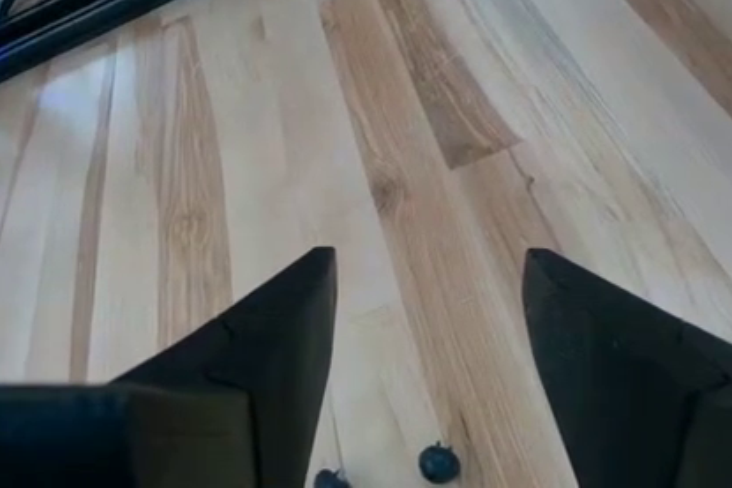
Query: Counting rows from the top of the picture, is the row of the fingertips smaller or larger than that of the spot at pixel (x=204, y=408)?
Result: The row number is smaller for the fingertips.
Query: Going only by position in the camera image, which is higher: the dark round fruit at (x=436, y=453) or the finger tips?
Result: In the camera image, the finger tips appear higher than the dark round fruit at (x=436, y=453).
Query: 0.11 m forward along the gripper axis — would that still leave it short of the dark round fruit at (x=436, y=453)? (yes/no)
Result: No.
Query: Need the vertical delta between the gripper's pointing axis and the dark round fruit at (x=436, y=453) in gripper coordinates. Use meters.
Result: Move 0.12 m down.
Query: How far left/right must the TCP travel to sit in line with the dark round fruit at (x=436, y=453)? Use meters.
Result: Probably 0.01 m to the right.
